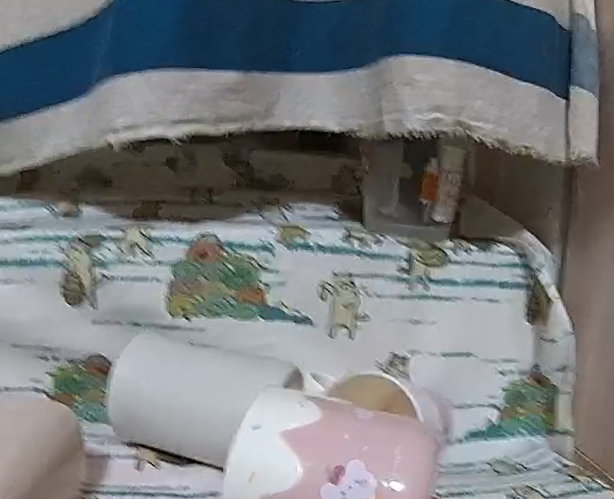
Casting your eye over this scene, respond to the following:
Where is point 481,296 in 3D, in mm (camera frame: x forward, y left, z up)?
(440, -151, -35)

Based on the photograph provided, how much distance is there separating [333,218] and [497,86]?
195mm

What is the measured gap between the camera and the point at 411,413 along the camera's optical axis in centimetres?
30.7

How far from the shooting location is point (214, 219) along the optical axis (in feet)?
1.43

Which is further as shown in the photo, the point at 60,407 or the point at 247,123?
the point at 247,123

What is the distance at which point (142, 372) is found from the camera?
1.034 ft

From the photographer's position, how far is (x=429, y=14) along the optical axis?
13.05 inches

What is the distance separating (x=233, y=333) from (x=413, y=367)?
154 millimetres

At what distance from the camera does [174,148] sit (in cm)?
52.2

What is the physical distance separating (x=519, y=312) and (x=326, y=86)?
0.26 meters

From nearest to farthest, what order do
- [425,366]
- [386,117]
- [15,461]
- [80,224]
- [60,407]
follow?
[15,461] → [60,407] → [386,117] → [80,224] → [425,366]

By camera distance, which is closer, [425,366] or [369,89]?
[369,89]

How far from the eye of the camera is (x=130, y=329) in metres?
0.37

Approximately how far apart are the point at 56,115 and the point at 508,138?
342 millimetres

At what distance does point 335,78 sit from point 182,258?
18.6 centimetres

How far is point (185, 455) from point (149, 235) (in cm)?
15.9

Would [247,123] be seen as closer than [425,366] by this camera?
Yes

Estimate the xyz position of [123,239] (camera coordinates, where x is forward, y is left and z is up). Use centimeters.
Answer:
(36.7, 13.1, 1.0)

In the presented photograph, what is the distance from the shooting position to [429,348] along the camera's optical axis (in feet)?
1.41

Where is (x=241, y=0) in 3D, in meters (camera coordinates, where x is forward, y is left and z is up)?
(0.355, 0.040, 0.184)

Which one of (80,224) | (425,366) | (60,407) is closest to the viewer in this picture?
(60,407)

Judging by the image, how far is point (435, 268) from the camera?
0.43 metres

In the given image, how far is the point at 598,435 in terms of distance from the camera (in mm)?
370
